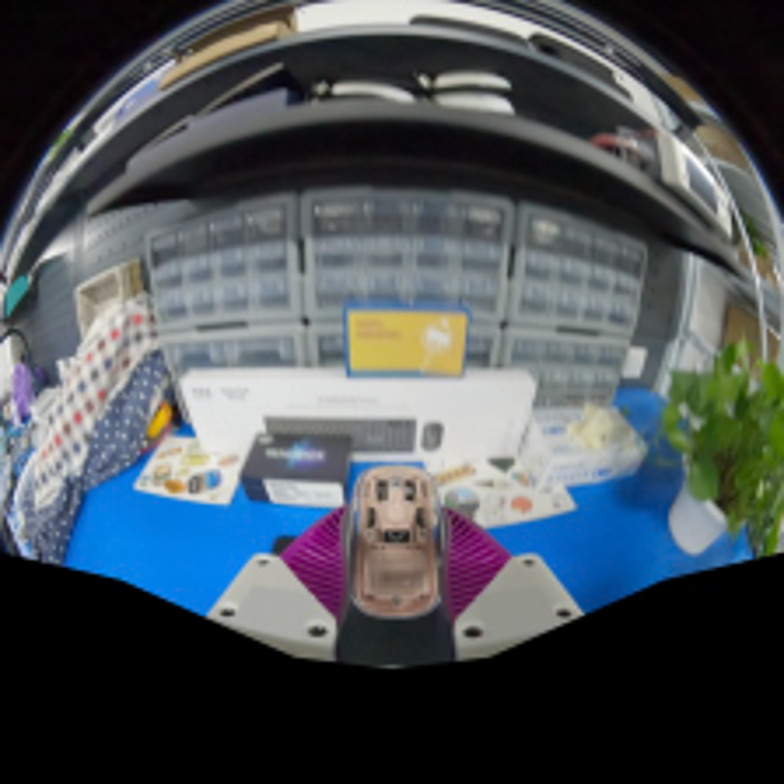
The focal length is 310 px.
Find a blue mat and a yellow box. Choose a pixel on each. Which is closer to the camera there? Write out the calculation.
Blue mat: pixel (159, 544), depth ≈ 28.2 cm
Yellow box: pixel (407, 341), depth ≈ 37.3 cm
Depths: 28.2 < 37.3
Closer: blue mat
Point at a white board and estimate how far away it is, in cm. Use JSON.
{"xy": [351, 414], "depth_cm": 42.4}
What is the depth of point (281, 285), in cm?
39.7
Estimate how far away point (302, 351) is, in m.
0.444
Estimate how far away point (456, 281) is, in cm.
40.3
